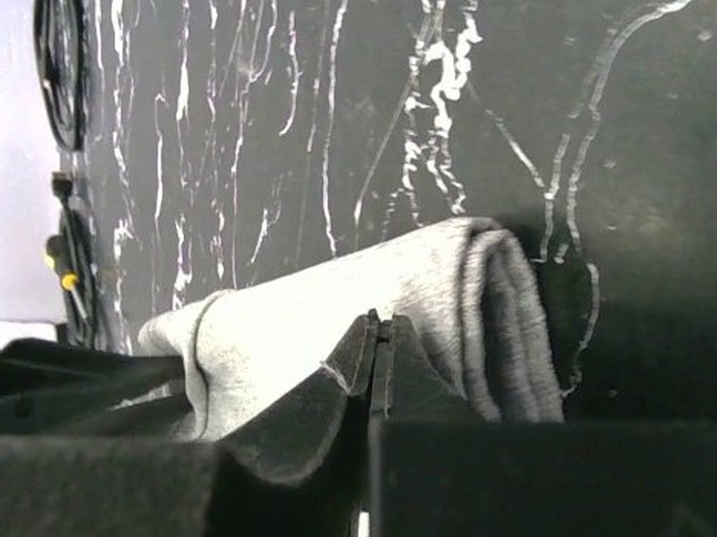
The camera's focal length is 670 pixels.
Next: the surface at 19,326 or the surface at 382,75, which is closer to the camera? surface at 382,75
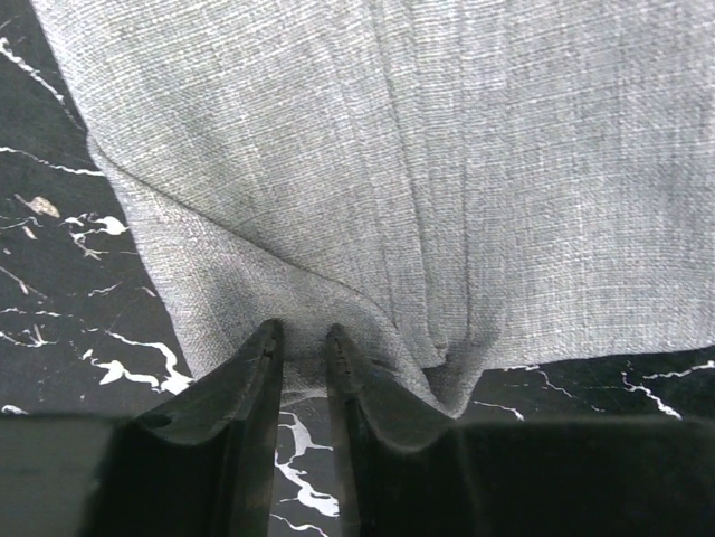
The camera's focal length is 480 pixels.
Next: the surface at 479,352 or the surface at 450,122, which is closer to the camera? surface at 450,122
